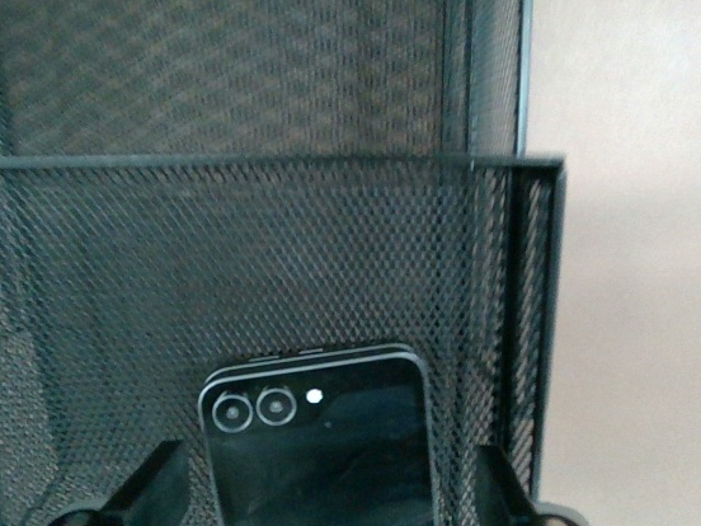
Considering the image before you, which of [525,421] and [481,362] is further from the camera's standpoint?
[481,362]

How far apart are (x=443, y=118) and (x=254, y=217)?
119 mm

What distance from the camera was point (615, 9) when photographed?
266mm

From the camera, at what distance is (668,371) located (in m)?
0.311

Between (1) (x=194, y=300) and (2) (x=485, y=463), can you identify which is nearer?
(2) (x=485, y=463)

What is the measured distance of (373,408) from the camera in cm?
16.2

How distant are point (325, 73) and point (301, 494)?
0.209 m

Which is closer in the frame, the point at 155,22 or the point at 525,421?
the point at 525,421

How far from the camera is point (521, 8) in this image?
0.151 meters

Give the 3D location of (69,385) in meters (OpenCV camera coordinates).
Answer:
(-0.166, 0.073, 0.293)

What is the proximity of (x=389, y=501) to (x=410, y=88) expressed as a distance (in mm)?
208

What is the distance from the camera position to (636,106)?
0.908 ft

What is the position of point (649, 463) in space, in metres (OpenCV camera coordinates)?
(0.206, 0.138, 0.324)

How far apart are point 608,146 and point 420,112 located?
4.43 inches

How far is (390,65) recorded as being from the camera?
0.269 m

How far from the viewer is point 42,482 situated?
0.287 metres

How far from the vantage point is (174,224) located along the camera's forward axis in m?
0.276

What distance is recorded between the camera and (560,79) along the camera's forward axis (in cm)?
27.3

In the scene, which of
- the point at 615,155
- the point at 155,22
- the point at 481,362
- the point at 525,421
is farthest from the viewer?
the point at 615,155

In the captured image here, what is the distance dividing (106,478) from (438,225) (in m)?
0.257

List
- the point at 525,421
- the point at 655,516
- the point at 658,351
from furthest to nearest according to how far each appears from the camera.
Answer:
the point at 655,516, the point at 658,351, the point at 525,421

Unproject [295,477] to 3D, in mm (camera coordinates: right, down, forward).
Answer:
(-19, 72, 164)

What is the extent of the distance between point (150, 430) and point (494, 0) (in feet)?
0.989
